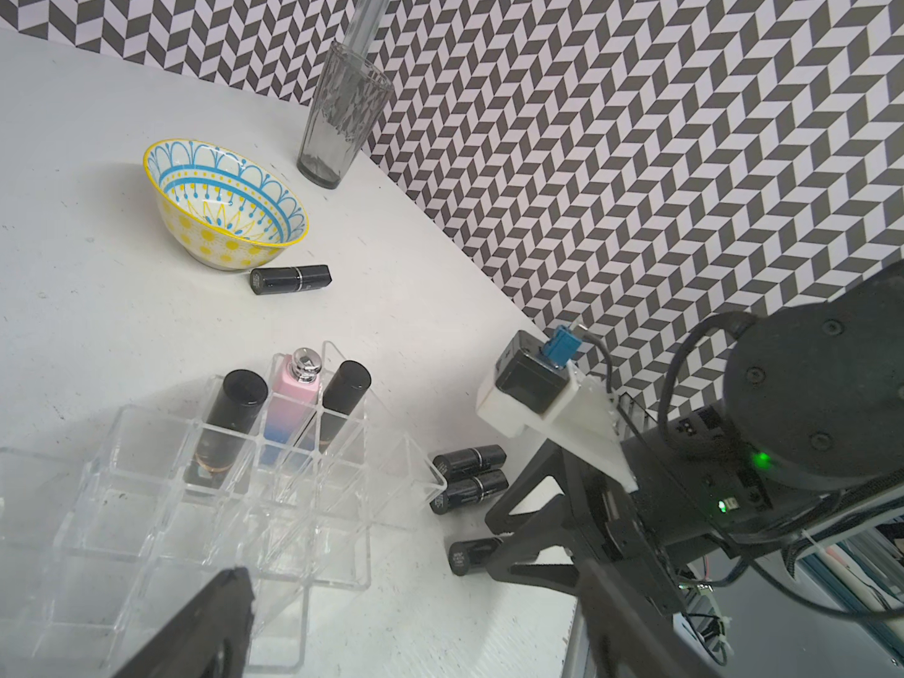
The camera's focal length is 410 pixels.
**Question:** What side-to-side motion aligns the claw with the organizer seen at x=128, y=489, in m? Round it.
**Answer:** For the organizer seen at x=128, y=489: 0.14 m left.

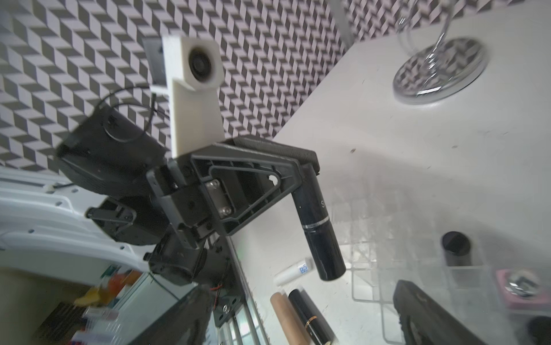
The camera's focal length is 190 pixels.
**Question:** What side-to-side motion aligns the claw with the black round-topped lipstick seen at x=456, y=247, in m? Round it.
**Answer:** For the black round-topped lipstick seen at x=456, y=247: 0.13 m right.

